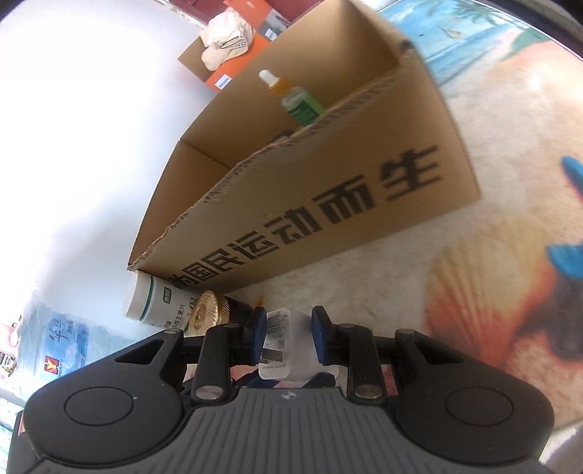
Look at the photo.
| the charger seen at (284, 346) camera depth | 4.9 in |
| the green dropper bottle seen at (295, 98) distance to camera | 9.5 in |
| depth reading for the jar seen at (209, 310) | 8.7 in |
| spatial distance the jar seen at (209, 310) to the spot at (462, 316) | 7.4 in |
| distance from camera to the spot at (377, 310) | 6.3 in |
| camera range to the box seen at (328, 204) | 5.6 in |
